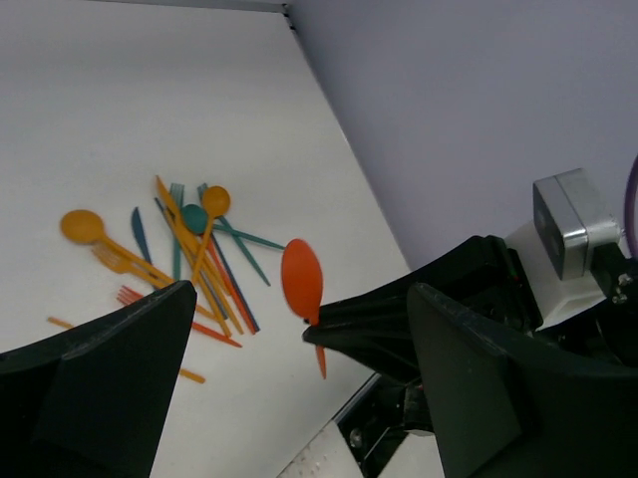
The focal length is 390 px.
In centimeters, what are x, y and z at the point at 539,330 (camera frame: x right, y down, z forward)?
(13.2, 5.0, 22.7)

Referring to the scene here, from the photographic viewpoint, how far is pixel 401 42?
702mm

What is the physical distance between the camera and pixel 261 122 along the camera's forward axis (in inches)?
26.64

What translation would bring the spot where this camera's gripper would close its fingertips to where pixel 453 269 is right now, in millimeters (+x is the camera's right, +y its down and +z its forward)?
(85, -3, 74)

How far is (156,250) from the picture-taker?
495 mm

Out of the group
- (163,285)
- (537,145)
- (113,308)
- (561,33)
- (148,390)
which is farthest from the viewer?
(537,145)

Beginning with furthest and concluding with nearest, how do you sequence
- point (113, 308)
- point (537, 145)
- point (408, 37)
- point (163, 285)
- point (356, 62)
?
point (356, 62)
point (408, 37)
point (537, 145)
point (163, 285)
point (113, 308)

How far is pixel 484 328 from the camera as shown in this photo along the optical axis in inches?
3.78

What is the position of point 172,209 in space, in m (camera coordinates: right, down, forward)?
(-0.189, -0.047, 0.517)

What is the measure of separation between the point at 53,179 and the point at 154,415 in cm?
43.2

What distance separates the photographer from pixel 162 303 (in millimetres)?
121

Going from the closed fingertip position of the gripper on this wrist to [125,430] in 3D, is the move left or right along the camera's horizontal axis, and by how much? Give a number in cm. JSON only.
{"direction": "left", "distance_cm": 4.2}

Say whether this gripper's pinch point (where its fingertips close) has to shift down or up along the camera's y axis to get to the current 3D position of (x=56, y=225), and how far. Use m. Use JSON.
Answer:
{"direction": "up", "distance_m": 0.039}

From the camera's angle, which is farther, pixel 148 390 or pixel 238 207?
pixel 238 207

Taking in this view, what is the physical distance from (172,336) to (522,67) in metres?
0.673

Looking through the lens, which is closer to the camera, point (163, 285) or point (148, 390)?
point (148, 390)

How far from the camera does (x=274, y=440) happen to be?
1.730 feet

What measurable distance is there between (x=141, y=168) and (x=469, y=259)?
1.461ft

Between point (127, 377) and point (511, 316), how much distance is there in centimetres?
17.8

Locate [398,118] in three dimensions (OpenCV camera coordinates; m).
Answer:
(0.162, -0.248, 0.758)

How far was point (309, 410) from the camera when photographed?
0.576 meters

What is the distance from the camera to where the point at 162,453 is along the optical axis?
43.6 centimetres

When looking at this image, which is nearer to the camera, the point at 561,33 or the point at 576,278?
the point at 576,278

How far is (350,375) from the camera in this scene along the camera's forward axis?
0.645m

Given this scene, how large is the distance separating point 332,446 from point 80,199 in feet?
1.578

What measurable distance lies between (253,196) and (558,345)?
0.477 meters

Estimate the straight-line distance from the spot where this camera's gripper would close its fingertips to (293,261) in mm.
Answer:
60
